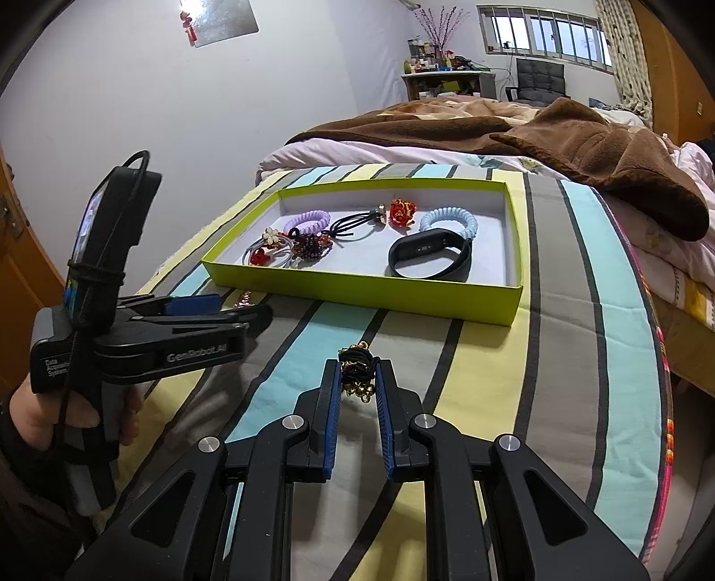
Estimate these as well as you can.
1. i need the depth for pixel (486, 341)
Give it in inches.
~6.0 inches.
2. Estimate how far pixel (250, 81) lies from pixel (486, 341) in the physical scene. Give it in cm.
~158.6 centimetres.
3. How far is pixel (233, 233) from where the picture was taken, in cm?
~28.3 centimetres.
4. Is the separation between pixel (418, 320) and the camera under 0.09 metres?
No.
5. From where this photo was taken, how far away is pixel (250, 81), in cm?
~101.8 centimetres.
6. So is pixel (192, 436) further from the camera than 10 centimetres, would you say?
Yes.
